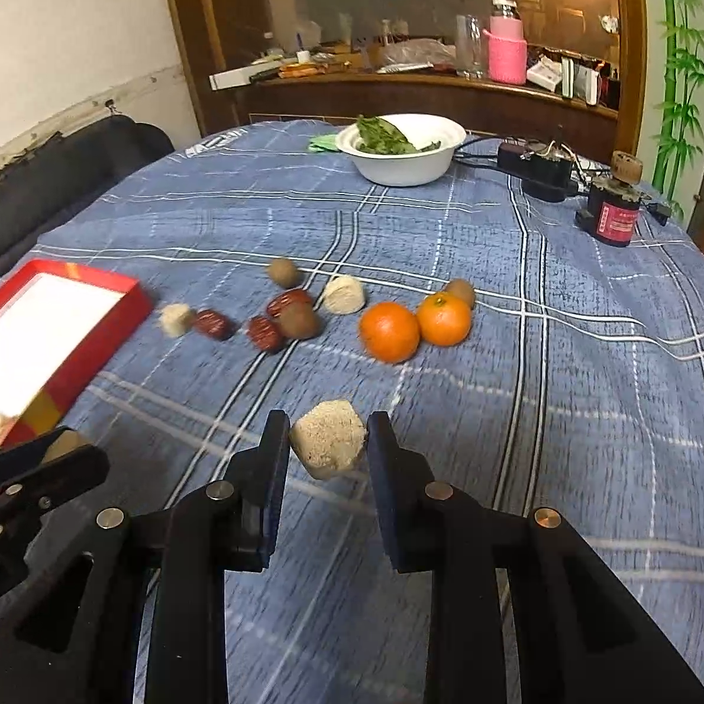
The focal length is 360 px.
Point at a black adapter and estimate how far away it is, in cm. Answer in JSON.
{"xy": [535, 167], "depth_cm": 31.0}
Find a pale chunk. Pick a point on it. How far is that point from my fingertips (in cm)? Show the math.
Where the fingertips would meet: at (328, 436), depth ≈ 12.9 cm
Pale chunk: at (329, 448), depth ≈ 11.1 cm
Ahead = object depth - fingertip depth = 11.1 - 12.9 = -1.8 cm
Right of the fingertips ≈ 0.0 cm
Down from the fingertips ≈ -0.1 cm
Distance = √(ahead² + right² + down²) = √((-1.8)² + 0.0² + (-0.1)²) = 1.8 cm
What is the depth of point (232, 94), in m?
1.039
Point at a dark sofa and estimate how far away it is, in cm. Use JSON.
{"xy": [35, 199], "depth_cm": 90.2}
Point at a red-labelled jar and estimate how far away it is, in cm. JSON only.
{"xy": [615, 220], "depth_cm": 24.8}
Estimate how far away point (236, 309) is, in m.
0.259
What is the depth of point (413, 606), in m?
0.114
